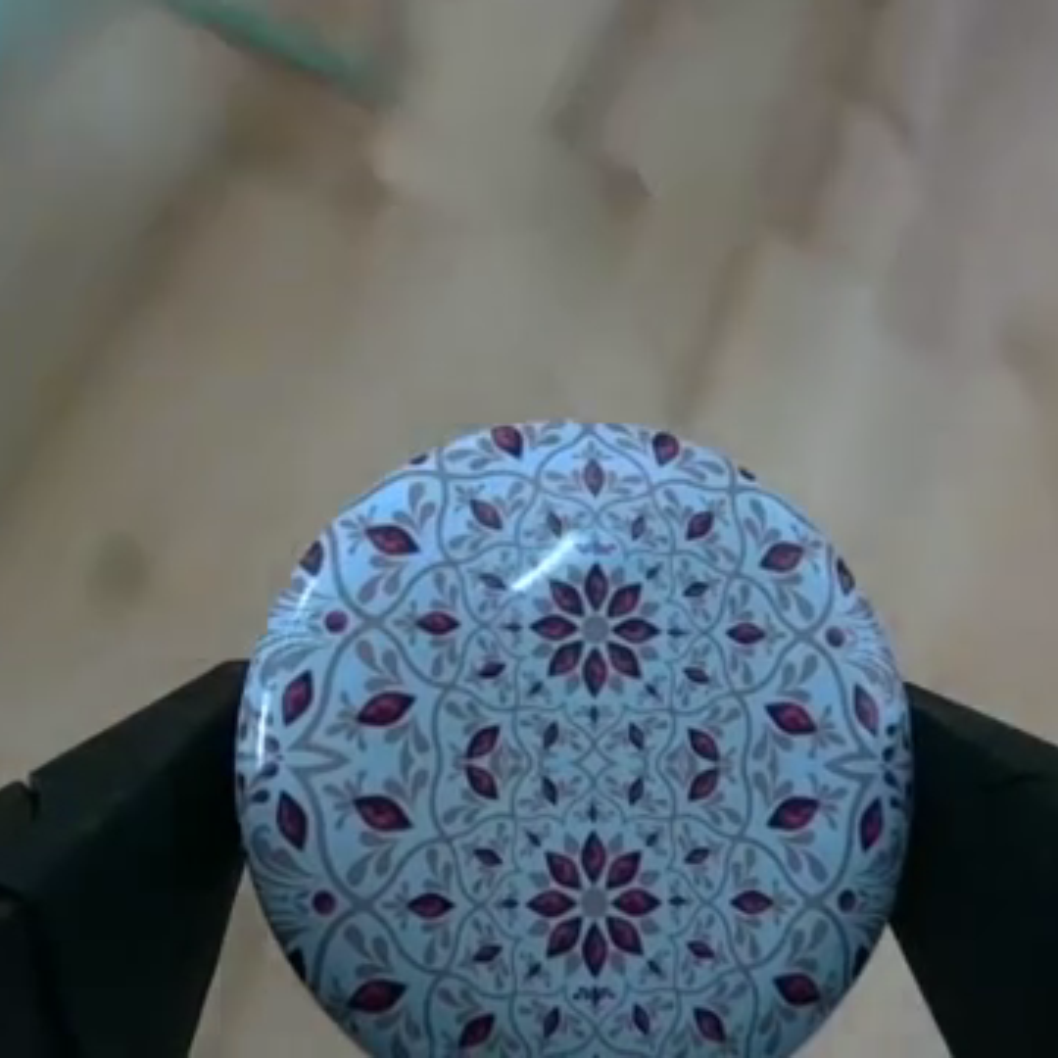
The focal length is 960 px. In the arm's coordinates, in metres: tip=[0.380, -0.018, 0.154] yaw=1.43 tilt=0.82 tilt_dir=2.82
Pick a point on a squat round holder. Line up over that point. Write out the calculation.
Squat round holder: at (577, 721)
Going straight down, the gripper lands at: (552, 704)
Offset right in the image ≈ -0.005 m (measured in the arm's xy plane; from this camera angle, the point appears right of the landing spot)
Offset up in the image ≈ -0.009 m
Image right, in the arm's axes = (cos(yaw), sin(yaw)) = (cos(1.43), sin(1.43)) = (0.140, 0.990)
Image up, in the arm's axes = (-sin(yaw), cos(yaw)) = (-0.990, 0.140)
Move = offset right × image right + offset up × image up = -0.005 × (0.140, 0.990) + (-0.009) × (-0.990, 0.140) = (0.008, -0.006) m
New position = tip + move = (0.380, -0.018) + (0.008, -0.006) = (0.388, -0.024) m
Distance to move = √(0.008² + (-0.006)²) = 0.010 m
Already lined up (within 0.02 m)? 0.010 < 0.02, so yes
